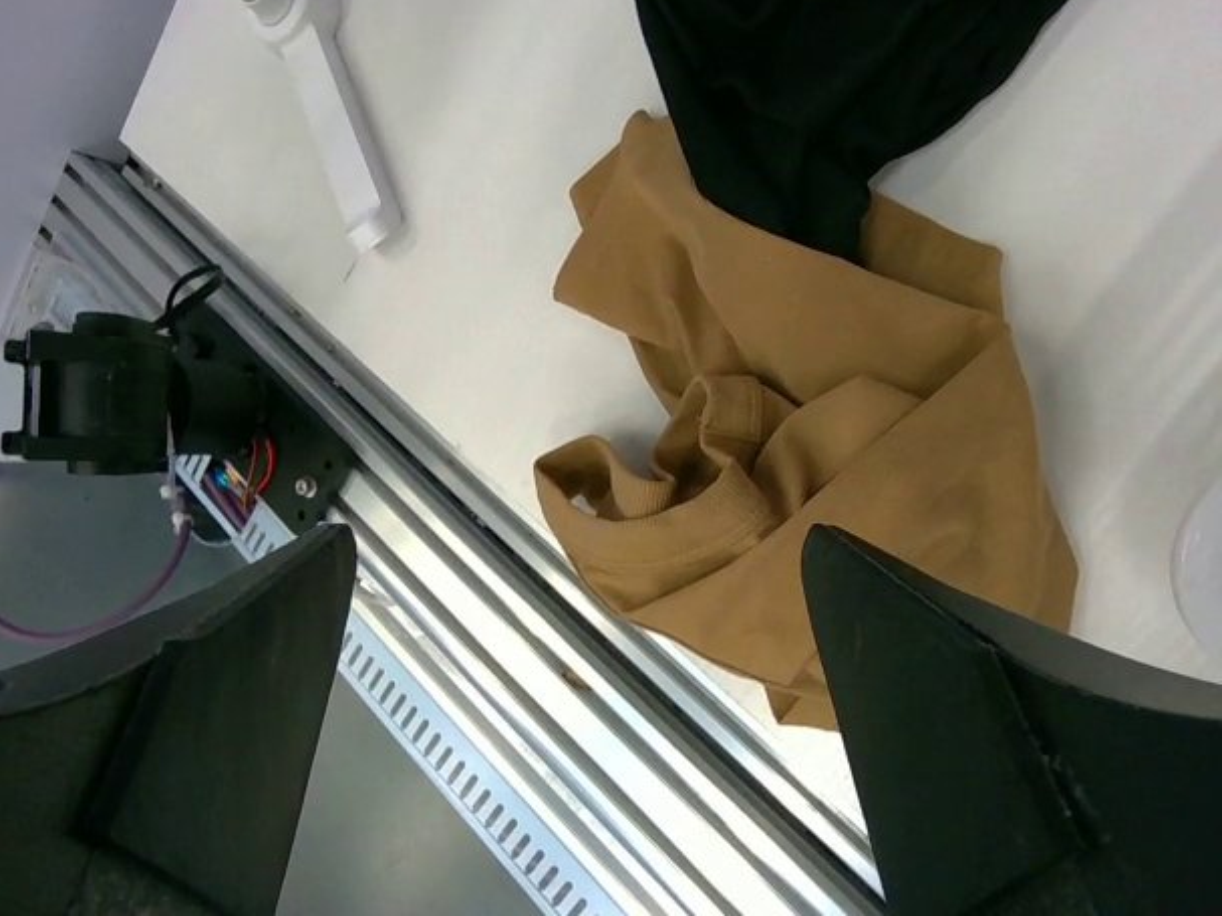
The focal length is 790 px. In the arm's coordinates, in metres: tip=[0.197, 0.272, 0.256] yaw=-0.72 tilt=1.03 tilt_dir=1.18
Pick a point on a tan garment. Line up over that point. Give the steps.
Tan garment: pixel (840, 393)
Where the gripper would land: (836, 518)
Error right in the picture ≈ 0.015 m
Error up in the picture ≈ 0.049 m
Picture right, in the arm's axes = (cos(yaw), sin(yaw)) = (cos(-0.72), sin(-0.72)) = (0.752, -0.659)
Picture up, in the arm's axes = (-sin(yaw), cos(yaw)) = (0.659, 0.752)
Move = error right × picture right + error up × picture up = 0.015 × (0.752, -0.659) + 0.049 × (0.659, 0.752) = (0.044, 0.027) m
Goal = tip + move = (0.197, 0.272) + (0.044, 0.027) = (0.241, 0.299) m
Distance to move = √(0.044² + 0.027²) = 0.052 m
Lined up before the move (within 0.02 m)? 0.052 ≥ 0.02, so no
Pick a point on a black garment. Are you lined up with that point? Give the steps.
Black garment: pixel (812, 65)
Where the gripper would land: (836, 518)
Error right in the picture ≈ 0.007 m (measured parallel to the ground, though from here the point appears left of the landing spot)
Error up in the picture ≈ 0.189 m
Picture right, in the arm's axes = (cos(yaw), sin(yaw)) = (cos(-0.72), sin(-0.72)) = (0.752, -0.659)
Picture up, in the arm's axes = (-sin(yaw), cos(yaw)) = (0.659, 0.752)
Move = error right × picture right + error up × picture up = 0.007 × (0.752, -0.659) + 0.189 × (0.659, 0.752) = (0.130, 0.138) m
Goal = tip + move = (0.197, 0.272) + (0.130, 0.138) = (0.327, 0.410) m
Distance to move = √(0.130² + 0.138²) = 0.190 m
Lined up (within 0.02 m)? 0.190 ≥ 0.02, so no
